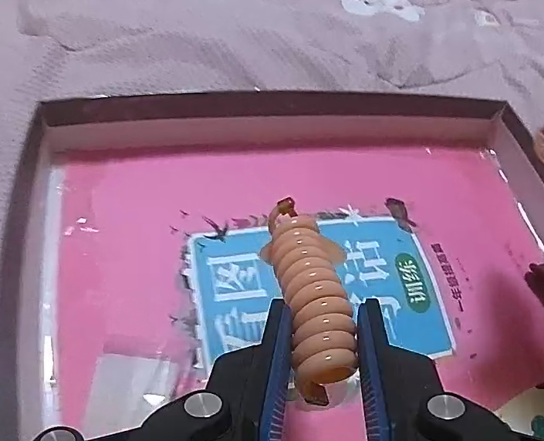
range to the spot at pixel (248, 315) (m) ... 0.21
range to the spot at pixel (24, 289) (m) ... 0.19
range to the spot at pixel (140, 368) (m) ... 0.18
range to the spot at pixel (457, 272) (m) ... 0.25
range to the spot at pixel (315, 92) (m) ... 0.26
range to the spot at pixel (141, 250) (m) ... 0.23
